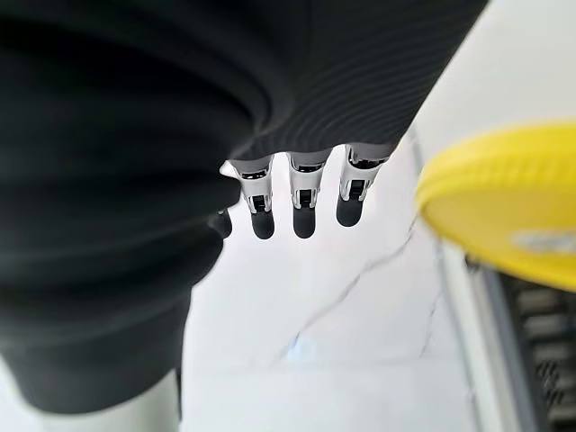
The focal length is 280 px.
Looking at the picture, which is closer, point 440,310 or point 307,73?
point 307,73

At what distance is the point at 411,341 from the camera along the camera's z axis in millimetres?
515

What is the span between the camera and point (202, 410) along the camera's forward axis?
630 mm

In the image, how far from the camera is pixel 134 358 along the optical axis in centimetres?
6.5

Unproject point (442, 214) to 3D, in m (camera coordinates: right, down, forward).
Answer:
(0.151, -0.013, 0.255)

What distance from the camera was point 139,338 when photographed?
0.06 meters

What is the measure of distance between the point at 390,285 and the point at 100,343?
0.54m

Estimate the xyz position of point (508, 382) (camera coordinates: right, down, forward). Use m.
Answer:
(0.288, 0.189, 0.348)

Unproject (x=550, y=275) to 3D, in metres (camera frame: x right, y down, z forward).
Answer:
(0.253, 0.043, 0.259)

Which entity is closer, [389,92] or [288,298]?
[389,92]

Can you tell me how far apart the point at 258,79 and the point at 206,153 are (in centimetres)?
1.9

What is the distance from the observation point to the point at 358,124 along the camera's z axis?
89 mm

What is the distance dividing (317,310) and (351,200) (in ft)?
1.43

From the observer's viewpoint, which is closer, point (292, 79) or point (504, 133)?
point (292, 79)

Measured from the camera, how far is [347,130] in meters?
0.09

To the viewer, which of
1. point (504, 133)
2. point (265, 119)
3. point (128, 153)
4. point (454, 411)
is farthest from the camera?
point (454, 411)

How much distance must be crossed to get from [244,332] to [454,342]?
39.4 centimetres

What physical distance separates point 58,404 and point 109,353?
0.054 ft

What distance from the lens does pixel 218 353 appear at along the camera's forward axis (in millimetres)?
624

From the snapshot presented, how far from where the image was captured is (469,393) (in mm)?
483

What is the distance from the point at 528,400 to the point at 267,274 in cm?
42.8

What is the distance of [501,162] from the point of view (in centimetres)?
18.0

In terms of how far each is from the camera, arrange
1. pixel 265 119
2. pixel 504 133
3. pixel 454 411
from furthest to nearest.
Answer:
pixel 454 411 → pixel 504 133 → pixel 265 119
